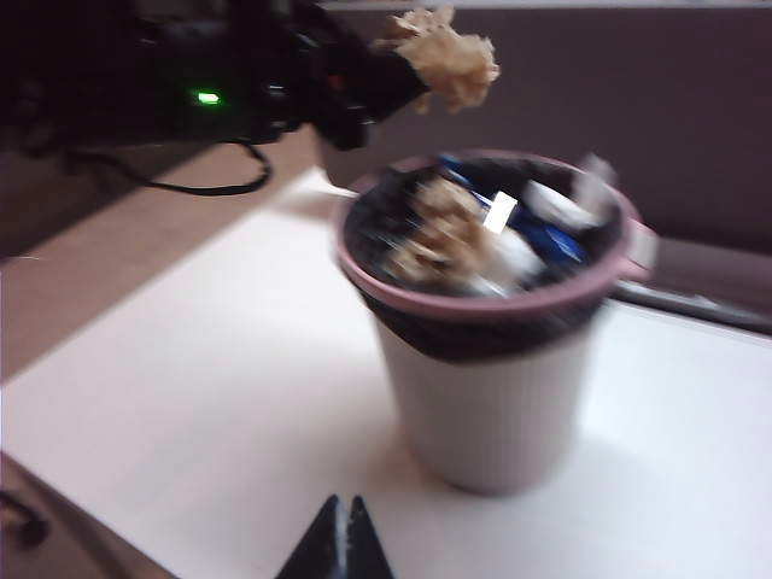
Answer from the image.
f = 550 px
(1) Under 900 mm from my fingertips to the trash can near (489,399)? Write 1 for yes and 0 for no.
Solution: 1
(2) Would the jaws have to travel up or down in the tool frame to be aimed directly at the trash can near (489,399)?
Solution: down
